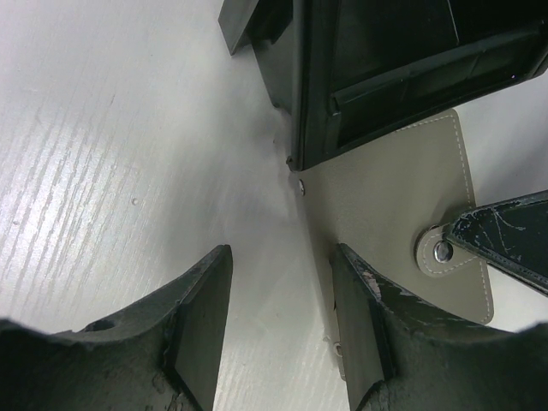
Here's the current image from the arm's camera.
Camera-to-point (468, 294) range?
A) 7.7 centimetres B) 16.6 centimetres
B)
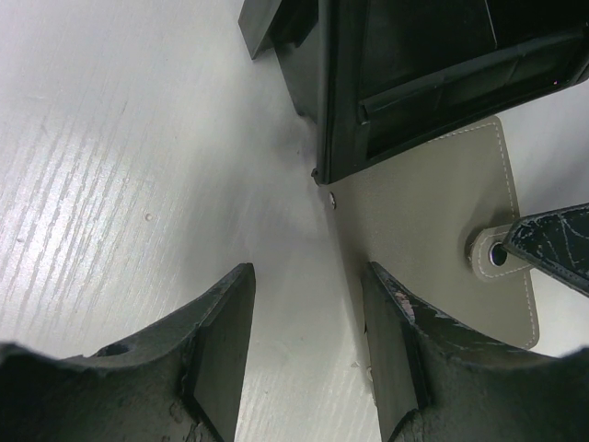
Camera-to-point (126, 93) range?
A) 4.2 centimetres B) 7.6 centimetres C) 13.7 centimetres D) 25.0 centimetres
C)
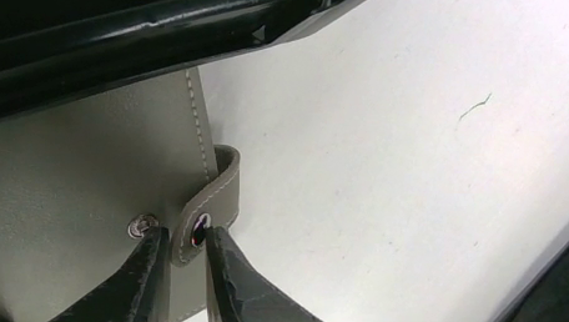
Camera-to-point (503, 9) range?
A) 87.6 centimetres B) 10.8 centimetres C) 21.7 centimetres D) 43.6 centimetres
C)
